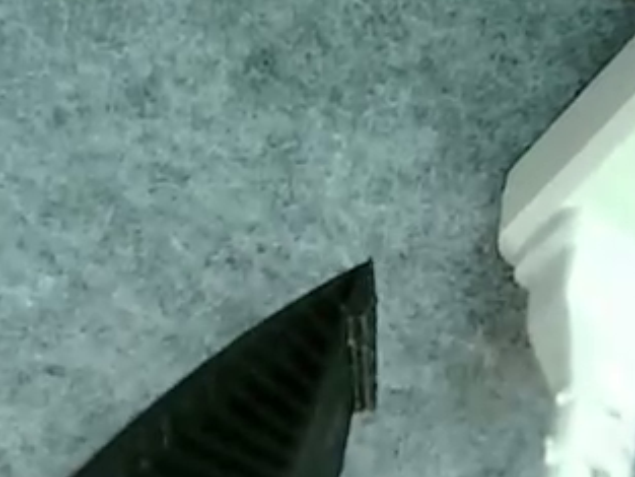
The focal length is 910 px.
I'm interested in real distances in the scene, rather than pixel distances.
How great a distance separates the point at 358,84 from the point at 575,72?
0.03 metres

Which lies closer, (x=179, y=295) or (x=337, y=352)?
(x=337, y=352)

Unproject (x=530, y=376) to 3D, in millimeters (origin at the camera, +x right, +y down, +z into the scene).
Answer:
(32, 21, 139)

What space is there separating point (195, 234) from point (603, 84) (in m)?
0.06

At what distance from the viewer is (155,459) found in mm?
96

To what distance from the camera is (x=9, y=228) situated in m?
0.14

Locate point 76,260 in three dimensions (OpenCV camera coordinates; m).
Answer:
(-0.034, 0.003, 0.136)

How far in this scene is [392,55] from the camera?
126 mm

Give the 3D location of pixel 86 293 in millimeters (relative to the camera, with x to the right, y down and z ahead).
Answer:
(-33, 8, 137)

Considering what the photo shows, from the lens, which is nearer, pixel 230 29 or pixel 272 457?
pixel 272 457

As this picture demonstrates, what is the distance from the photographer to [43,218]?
134 millimetres

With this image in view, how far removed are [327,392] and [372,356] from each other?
17 millimetres

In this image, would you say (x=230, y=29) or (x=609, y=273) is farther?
(x=230, y=29)

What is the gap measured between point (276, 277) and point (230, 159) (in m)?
0.02

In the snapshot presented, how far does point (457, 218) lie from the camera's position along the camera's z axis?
132mm

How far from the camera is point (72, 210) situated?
134 mm

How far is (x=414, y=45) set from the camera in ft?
0.41

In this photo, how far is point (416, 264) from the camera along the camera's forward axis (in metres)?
0.13

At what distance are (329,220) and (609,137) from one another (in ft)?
0.15

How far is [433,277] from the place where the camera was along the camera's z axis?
0.14 meters
